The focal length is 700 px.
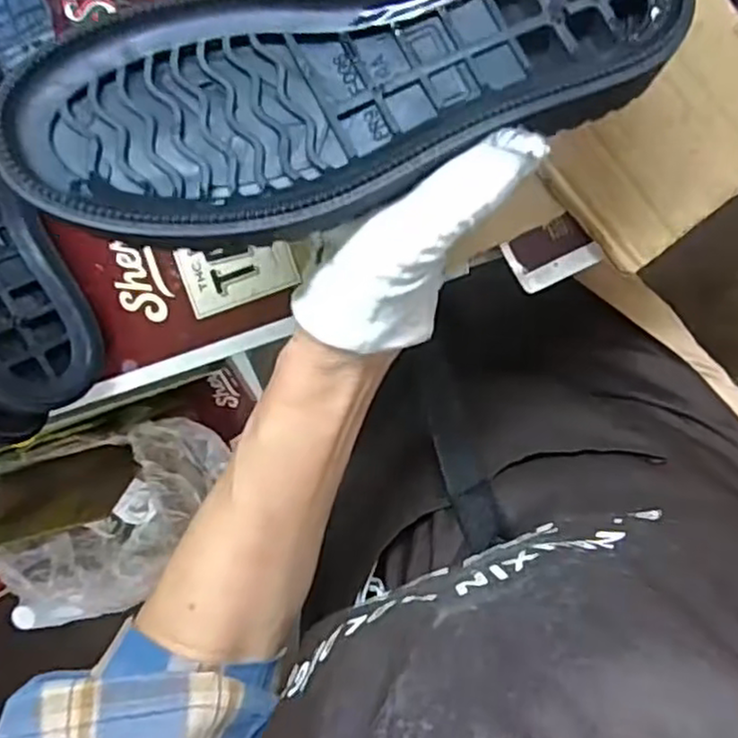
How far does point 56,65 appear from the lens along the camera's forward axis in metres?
0.25

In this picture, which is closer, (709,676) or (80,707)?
(709,676)

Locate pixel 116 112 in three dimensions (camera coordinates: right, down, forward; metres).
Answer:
(-0.089, -0.092, 0.255)

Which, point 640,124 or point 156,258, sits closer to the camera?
point 640,124

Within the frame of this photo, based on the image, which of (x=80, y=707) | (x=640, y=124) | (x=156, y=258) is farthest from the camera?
(x=156, y=258)

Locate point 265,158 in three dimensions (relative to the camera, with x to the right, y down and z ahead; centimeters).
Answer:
(-3.6, -7.6, 25.3)

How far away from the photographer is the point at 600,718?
16.7 centimetres

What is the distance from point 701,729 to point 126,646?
0.26 metres

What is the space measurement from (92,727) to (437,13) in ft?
1.02

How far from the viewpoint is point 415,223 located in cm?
24.9

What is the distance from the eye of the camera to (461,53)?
9.82 inches

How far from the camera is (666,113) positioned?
0.35 metres

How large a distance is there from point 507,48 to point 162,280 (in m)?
0.28

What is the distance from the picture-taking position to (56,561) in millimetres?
1217

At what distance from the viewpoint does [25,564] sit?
1.23 meters

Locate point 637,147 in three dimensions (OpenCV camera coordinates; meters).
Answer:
(0.143, -0.119, 0.356)

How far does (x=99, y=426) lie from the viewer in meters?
1.07

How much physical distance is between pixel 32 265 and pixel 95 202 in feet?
0.74

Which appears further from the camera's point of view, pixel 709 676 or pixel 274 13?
pixel 274 13

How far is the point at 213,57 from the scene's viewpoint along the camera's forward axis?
0.848 feet

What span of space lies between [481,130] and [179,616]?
24.1 cm

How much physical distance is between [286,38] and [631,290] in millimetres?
365

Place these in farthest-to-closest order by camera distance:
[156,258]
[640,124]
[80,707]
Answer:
[156,258]
[640,124]
[80,707]
